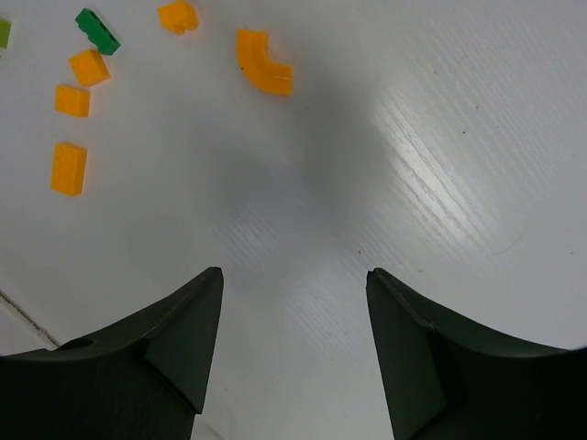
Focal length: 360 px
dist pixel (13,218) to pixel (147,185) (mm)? 110 millimeters.
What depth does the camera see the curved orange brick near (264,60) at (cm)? 20.2 centimeters.
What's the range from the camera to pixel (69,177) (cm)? 23.3 centimeters.
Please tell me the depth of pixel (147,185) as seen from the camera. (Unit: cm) 23.7 centimeters.
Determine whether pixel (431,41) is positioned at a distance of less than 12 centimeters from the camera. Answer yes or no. No.
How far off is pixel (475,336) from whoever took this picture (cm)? 7.8 centimeters.
